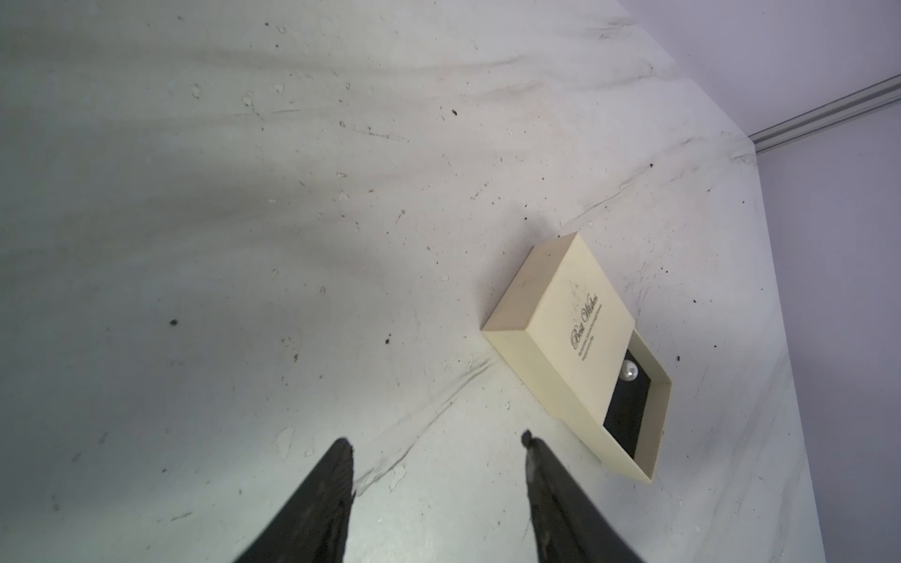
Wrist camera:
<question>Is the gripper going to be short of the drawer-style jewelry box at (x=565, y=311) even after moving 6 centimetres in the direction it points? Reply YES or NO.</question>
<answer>YES</answer>
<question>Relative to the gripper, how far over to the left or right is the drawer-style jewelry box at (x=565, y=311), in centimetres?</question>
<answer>7.0 to the right</answer>
